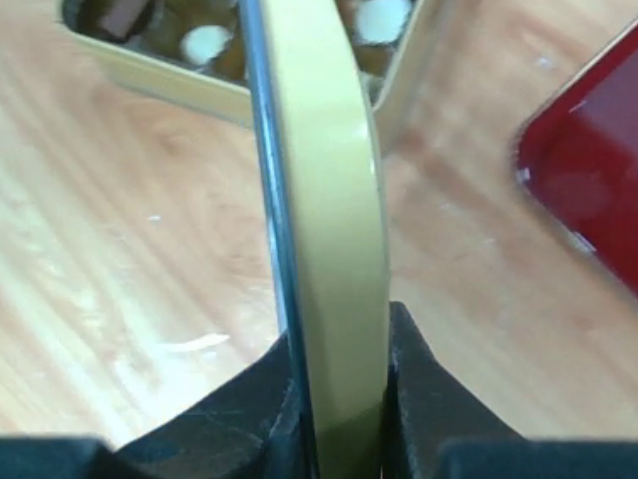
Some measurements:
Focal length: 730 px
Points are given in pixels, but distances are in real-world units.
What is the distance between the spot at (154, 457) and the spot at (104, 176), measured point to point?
around 36.7 centimetres
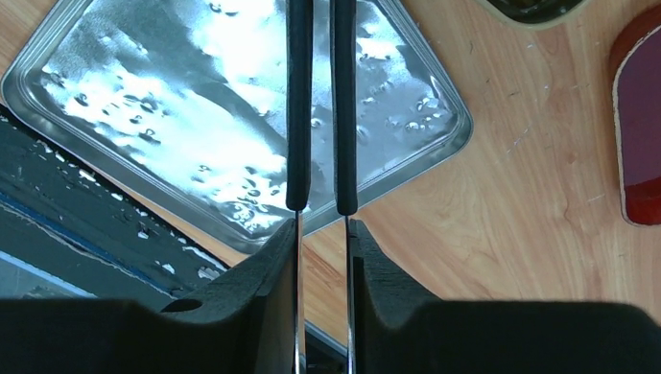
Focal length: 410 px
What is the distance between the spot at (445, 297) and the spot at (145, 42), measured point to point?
around 31.8 centimetres
